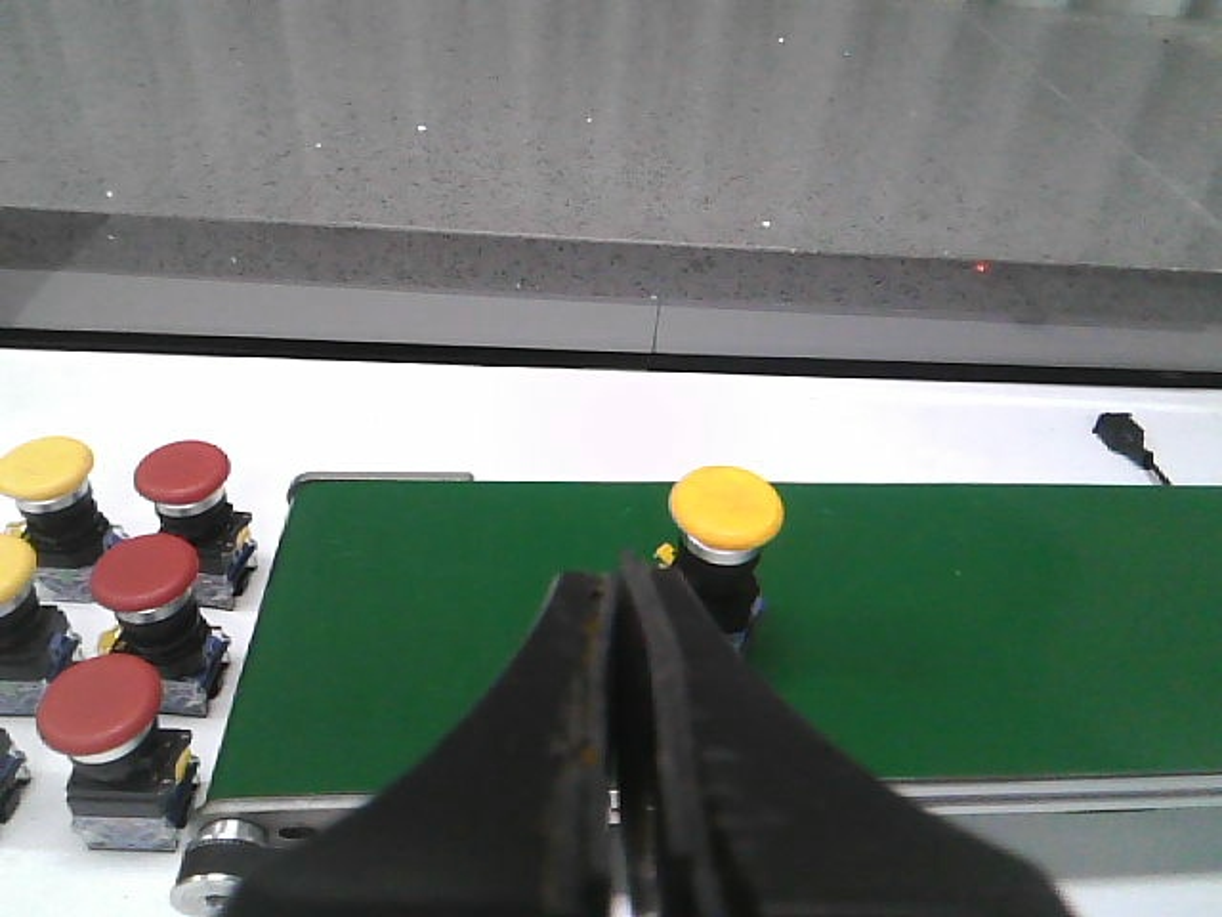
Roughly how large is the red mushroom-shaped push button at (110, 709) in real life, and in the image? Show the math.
Physical size ≈ 3.8 cm
Endpoints: (50, 684), (152, 727)
Apparent size = √((152 − 50)² + (727 − 684)²) = 111 px
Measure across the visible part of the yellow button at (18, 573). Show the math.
Physical size ≈ 2.4 cm
Endpoints: (18, 537), (18, 597)
Apparent size = 597 − 537 = 60 px
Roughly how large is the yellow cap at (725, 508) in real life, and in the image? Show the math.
Physical size ≈ 3.8 cm
Endpoints: (671, 508), (783, 508)
Apparent size = 783 − 671 = 112 px
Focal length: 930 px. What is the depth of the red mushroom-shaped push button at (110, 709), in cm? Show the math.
Depth = focal length × physical size ÷ apparent size = 930 × 3.8 ÷ 111 = 31.8 cm
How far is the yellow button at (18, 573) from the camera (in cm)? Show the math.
Depth = focal length × physical size ÷ apparent size = 930 × 2.4 ÷ 60 = 37.2 cm
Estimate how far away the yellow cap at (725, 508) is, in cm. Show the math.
Depth = focal length × physical size ÷ apparent size = 930 × 3.8 ÷ 112 = 31.6 cm
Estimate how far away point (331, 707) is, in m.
0.33
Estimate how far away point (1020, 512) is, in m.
0.43
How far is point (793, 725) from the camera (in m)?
0.08
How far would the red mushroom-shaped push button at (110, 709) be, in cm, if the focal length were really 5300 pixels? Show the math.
Depth = focal length × physical size ÷ apparent size = 5300 × 3.8 ÷ 111 = 181.4 cm
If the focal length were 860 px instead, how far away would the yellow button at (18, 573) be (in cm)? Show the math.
Depth = focal length × physical size ÷ apparent size = 860 × 2.4 ÷ 60 = 34.4 cm
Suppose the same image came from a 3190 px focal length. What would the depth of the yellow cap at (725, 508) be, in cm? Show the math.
Depth = focal length × physical size ÷ apparent size = 3190 × 3.8 ÷ 112 = 108.2 cm
